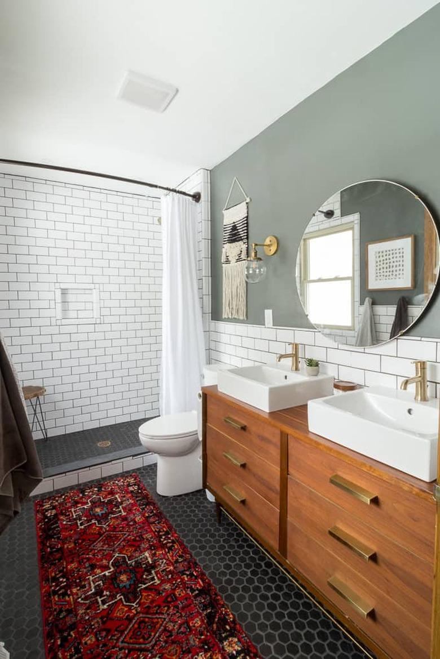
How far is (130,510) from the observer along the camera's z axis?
232cm

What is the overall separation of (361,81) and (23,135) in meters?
2.27

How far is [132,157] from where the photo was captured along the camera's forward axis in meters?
2.92

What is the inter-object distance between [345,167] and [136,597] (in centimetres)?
236

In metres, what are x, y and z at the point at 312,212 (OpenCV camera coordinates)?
(0.55, -0.69, 2.07)

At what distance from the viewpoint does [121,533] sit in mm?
2098

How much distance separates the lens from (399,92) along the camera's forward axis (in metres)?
1.58

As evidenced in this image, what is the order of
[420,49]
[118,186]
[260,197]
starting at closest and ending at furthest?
[420,49]
[260,197]
[118,186]

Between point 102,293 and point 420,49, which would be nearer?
point 420,49

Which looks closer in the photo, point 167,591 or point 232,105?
point 167,591

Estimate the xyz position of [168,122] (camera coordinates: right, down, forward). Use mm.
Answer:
(-342, -1387, 2352)

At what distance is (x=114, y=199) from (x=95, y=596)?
3.32 m

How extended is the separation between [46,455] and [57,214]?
2.22 meters

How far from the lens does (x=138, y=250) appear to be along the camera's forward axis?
3.80m

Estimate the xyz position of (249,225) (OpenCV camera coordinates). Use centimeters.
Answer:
(22, -79, 265)

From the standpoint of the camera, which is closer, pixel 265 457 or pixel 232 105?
pixel 265 457

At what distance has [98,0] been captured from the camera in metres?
1.43

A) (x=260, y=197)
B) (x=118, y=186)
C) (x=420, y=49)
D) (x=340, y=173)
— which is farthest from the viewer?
(x=118, y=186)

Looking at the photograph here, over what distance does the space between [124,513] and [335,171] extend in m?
2.44

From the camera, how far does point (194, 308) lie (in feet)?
9.98

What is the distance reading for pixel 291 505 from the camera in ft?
4.93

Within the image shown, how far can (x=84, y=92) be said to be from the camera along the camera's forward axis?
2016 mm

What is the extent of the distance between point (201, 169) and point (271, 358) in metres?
1.85
